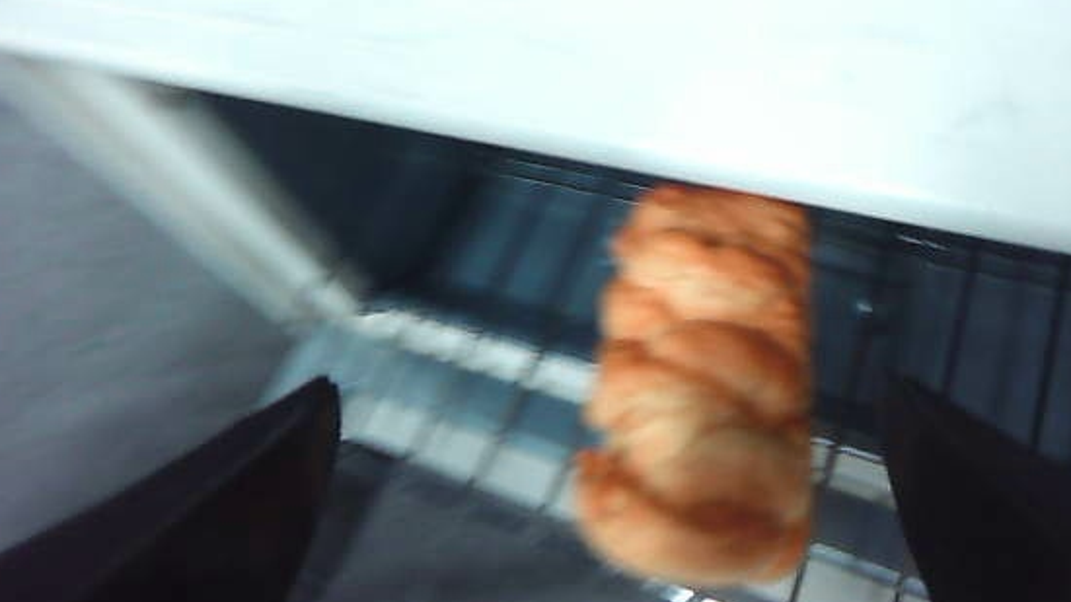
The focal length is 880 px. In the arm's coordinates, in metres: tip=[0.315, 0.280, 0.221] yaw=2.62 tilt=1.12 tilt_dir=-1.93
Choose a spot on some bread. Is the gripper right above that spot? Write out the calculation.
Bread: pixel (694, 495)
Going straight down, the gripper lands at: (739, 595)
Offset right in the picture ~ -0.006 m
Offset up in the picture ~ 0.018 m
Picture right, in the arm's axes = (cos(yaw), sin(yaw)) = (cos(2.62), sin(2.62)) = (-0.867, 0.498)
Picture up, in the arm's axes = (-sin(yaw), cos(yaw)) = (-0.498, -0.867)
Move = offset right * picture right + offset up * picture up = -0.006 * (-0.867, 0.498) + 0.018 * (-0.498, -0.867) = (-0.004, -0.019) m
Goal = tip + move = (0.315, 0.280) + (-0.004, -0.019) = (0.311, 0.261) m
Length of the move = sqrt((-0.004)**2 + (-0.019)**2) = 0.019 m
Lined up (within 0.02 m)? 0.019 < 0.02, so yes
